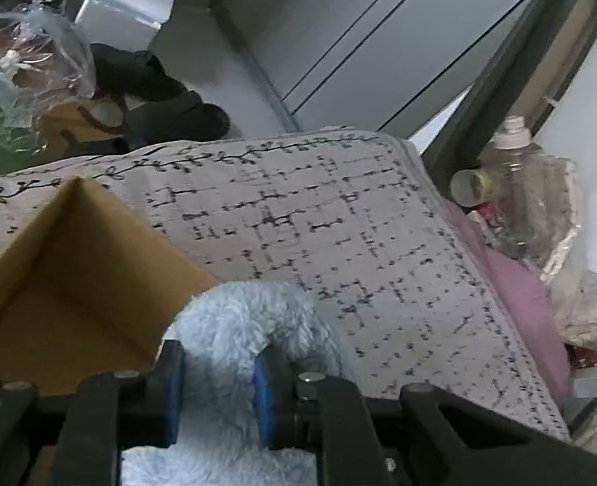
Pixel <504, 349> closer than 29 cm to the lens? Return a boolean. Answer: false
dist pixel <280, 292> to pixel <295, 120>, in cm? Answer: 130.4 cm
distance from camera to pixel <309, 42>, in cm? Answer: 132.4 cm
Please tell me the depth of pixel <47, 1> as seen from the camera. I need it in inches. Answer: 36.0 in
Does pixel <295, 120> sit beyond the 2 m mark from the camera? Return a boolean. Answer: false
